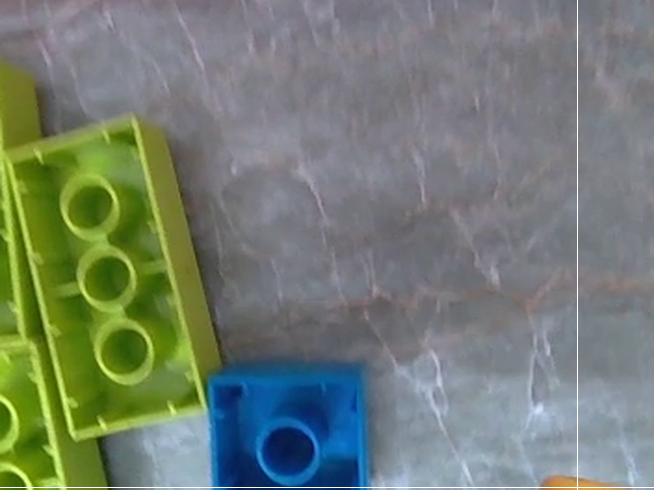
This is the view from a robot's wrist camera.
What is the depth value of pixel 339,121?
About 7 in.

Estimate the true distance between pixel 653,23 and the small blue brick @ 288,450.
About 5 in.

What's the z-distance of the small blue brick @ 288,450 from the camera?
About 6 in.

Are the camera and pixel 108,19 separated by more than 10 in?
No.

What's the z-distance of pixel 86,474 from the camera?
About 6 in.

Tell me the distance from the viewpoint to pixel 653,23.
About 6 in.

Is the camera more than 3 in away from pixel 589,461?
Yes.

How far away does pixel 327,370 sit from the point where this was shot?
About 6 in.

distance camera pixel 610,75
About 6 in.

